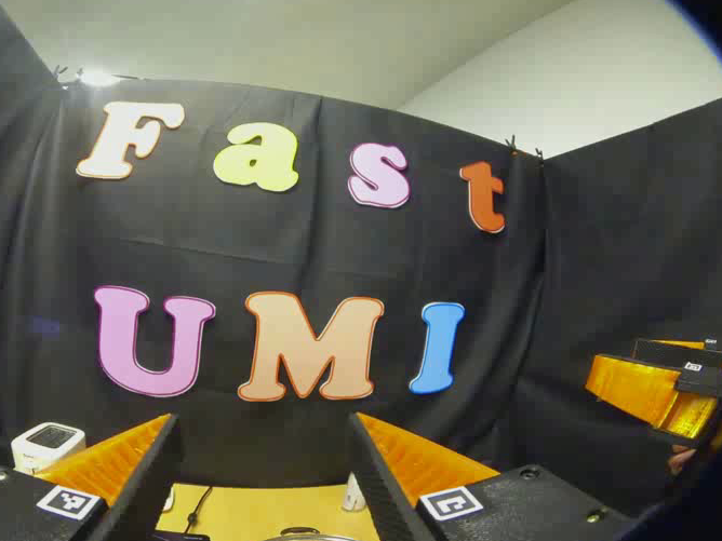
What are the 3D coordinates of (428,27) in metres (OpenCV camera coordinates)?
(0.521, -1.553, 1.508)

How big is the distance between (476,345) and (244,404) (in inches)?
25.95

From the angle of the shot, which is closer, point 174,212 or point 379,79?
point 174,212

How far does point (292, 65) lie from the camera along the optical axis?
6.011 feet

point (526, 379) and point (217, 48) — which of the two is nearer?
point (526, 379)

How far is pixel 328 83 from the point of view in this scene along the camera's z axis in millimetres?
2047

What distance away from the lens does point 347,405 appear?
2.715 feet

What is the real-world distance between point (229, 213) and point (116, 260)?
308 millimetres

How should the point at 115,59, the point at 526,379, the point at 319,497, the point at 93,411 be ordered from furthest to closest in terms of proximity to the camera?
the point at 115,59, the point at 526,379, the point at 319,497, the point at 93,411

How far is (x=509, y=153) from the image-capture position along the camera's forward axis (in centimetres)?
108.0

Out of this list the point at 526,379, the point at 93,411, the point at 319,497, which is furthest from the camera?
the point at 526,379

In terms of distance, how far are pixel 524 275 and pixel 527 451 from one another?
59.2cm

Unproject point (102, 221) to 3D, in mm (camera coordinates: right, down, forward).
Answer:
(-610, -134, 648)

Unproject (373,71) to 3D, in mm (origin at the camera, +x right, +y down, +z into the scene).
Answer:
(173, -1467, 1940)

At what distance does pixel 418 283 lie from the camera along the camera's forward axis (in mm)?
917

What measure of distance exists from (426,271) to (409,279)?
5.8 cm

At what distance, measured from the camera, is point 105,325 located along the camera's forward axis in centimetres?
62.9

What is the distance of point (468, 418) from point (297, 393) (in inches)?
21.92

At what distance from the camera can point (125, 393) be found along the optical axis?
62.8 cm

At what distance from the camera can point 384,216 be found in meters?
0.905

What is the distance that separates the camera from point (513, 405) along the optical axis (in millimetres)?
936

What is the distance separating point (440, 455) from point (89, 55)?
8.614ft

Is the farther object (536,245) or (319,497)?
(536,245)
